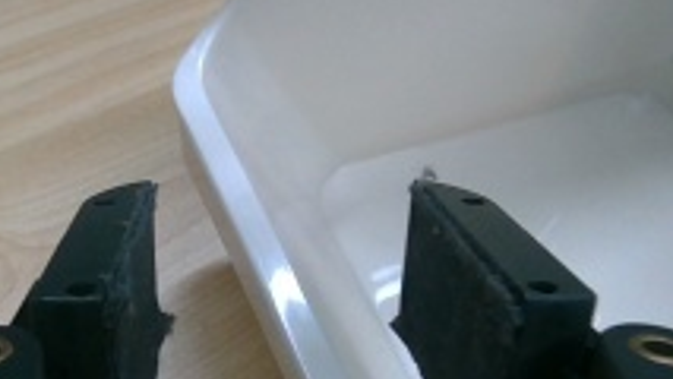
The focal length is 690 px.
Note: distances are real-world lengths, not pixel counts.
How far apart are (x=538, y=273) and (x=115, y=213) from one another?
0.058 metres

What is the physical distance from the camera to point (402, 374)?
0.162m

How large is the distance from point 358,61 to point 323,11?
2.0 centimetres

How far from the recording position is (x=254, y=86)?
160 mm

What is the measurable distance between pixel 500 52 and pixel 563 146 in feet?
0.131

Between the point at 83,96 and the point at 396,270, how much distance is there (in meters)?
0.105

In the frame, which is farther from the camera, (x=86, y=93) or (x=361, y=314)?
(x=86, y=93)

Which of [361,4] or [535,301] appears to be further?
[361,4]

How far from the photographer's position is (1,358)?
0.223ft

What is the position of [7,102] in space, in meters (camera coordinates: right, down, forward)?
(-0.097, -0.026, 0.194)

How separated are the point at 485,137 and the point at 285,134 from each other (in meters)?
0.070

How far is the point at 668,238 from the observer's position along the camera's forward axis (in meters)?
0.201

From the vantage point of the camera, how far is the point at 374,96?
0.186 meters

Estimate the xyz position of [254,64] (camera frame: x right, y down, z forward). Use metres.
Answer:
(-0.019, -0.028, 0.157)

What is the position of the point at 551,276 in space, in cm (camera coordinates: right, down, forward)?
(2.5, 1.1, 8.5)

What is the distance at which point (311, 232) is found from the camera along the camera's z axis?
180mm

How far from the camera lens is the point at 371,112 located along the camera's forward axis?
0.622 feet

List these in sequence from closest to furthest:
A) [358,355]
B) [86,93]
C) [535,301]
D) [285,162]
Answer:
[535,301]
[358,355]
[285,162]
[86,93]

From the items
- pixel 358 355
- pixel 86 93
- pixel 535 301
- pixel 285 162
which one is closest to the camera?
pixel 535 301

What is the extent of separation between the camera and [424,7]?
0.173m

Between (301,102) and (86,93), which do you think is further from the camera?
(86,93)

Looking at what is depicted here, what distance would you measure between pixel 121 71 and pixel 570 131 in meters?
0.138

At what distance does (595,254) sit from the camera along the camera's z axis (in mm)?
194
